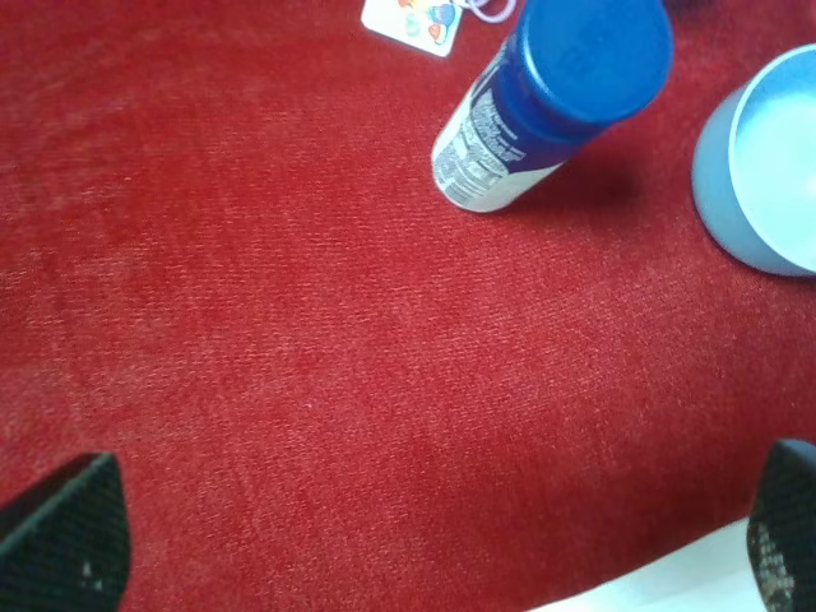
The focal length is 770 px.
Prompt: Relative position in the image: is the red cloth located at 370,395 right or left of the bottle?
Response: Left

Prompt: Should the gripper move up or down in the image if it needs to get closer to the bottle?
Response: Up

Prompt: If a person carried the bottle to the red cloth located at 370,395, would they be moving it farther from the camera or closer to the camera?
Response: Farther

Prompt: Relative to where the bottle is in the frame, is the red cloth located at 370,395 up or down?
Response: Down

